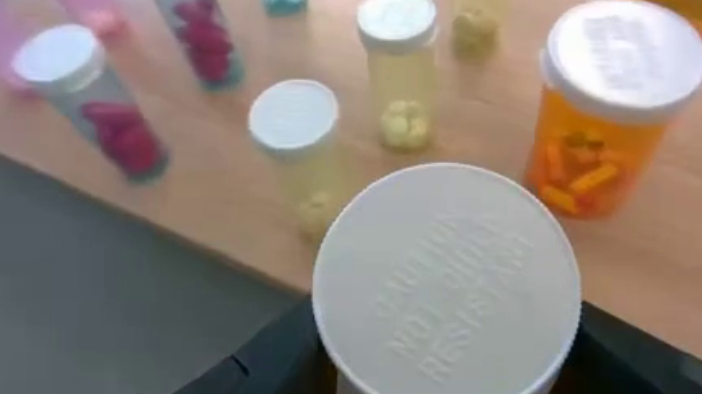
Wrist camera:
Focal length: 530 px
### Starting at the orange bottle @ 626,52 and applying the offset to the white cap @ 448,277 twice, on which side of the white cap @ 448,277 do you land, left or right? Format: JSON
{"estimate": "left"}

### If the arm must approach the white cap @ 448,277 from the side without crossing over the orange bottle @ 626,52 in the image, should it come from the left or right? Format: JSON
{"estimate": "left"}

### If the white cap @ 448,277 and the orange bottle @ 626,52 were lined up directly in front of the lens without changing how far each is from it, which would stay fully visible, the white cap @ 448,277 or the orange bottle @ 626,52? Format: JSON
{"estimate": "the white cap"}

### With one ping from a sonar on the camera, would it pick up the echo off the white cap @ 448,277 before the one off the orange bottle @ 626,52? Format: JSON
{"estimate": "yes"}

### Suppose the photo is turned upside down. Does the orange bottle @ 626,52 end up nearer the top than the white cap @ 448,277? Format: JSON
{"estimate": "no"}

